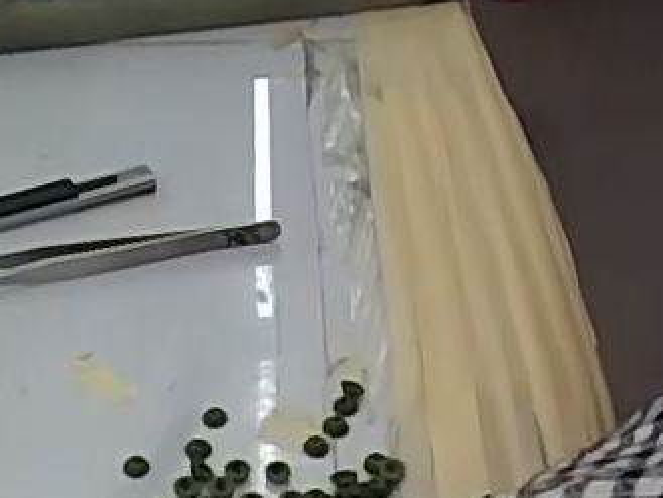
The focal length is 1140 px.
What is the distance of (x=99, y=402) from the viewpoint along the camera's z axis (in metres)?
0.338

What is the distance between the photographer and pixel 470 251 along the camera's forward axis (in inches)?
15.14

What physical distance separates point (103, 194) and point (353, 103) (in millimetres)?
114

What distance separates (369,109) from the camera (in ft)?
1.473

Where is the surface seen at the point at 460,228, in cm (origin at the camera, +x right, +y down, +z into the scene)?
(4.3, -0.7, 39.2)

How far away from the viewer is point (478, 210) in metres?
0.400

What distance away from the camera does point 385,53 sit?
1.622 feet

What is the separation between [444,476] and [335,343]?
0.202ft

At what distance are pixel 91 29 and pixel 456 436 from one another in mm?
263

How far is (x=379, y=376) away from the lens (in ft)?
1.139

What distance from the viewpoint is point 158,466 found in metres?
0.319

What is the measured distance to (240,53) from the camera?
50.4cm

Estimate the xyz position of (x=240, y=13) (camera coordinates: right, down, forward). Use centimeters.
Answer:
(-4.1, -10.6, 50.6)

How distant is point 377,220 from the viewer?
39.5 cm

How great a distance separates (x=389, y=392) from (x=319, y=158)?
11.9 cm

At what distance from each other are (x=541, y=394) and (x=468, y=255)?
0.063 meters

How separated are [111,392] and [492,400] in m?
0.112

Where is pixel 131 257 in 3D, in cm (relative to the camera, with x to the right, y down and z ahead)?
(-6.8, 0.3, 38.0)
